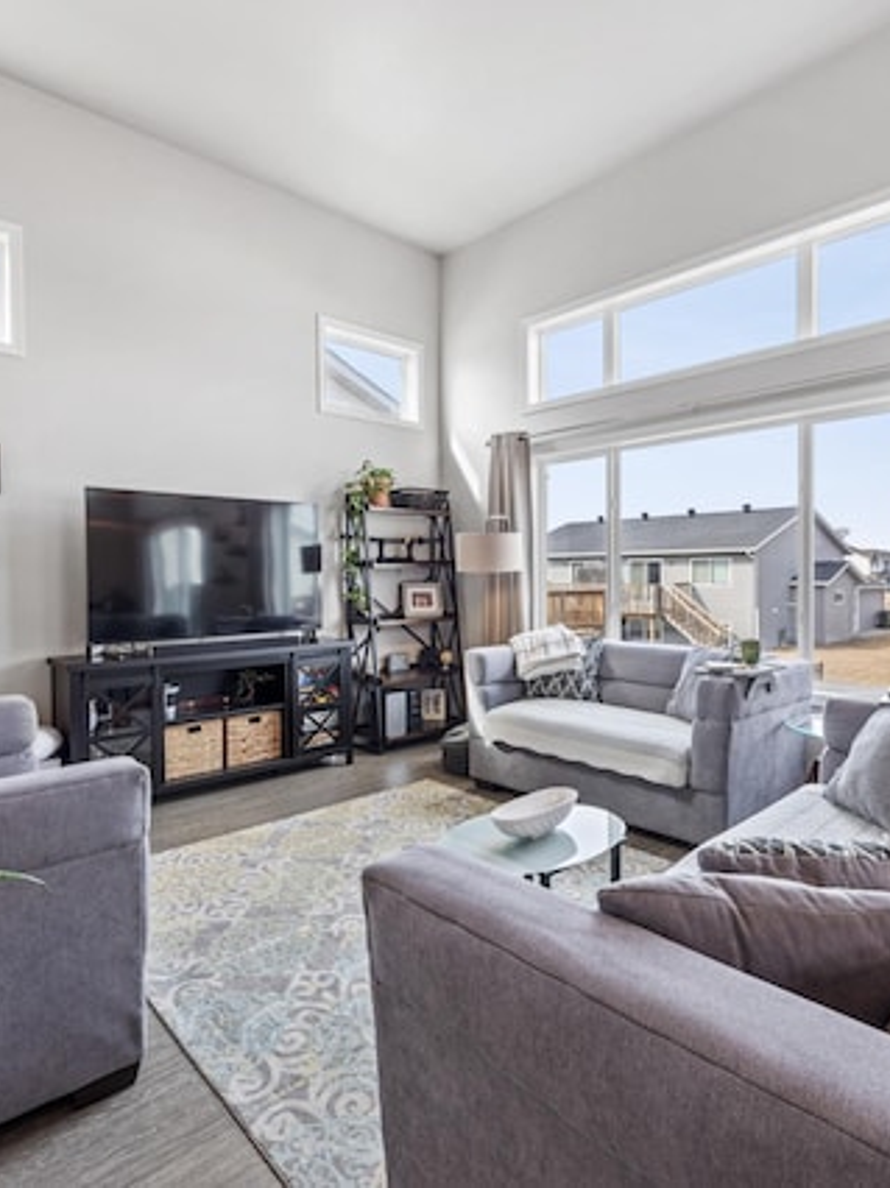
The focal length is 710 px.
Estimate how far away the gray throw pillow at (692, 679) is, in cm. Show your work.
Edges: (698, 646), (678, 718)
Real span ≈ 39.2 cm
Apparent span = √((698 − 678)² + (718 − 646)²) = 75 px
Depth = focal length × real span ÷ apparent span = 710 × 39.2 ÷ 75 = 371.1 cm
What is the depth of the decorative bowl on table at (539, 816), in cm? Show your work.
Edges: (496, 828), (578, 795)
Real span ≈ 28.0 cm
Apparent span = √((578 − 496)² + (828 − 795)²) = 88 px
Depth = focal length × real span ÷ apparent span = 710 × 28.0 ÷ 88 = 225.9 cm
